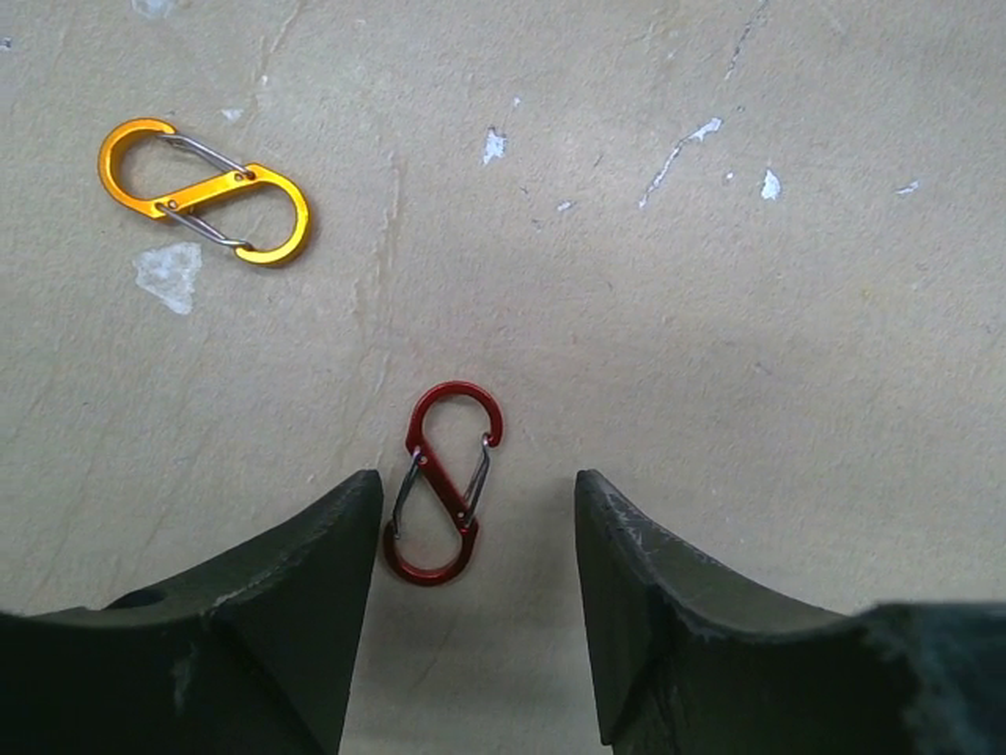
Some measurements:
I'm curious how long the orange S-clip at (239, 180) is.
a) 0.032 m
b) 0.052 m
b)
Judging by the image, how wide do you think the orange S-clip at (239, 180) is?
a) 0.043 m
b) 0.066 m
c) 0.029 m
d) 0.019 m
d)
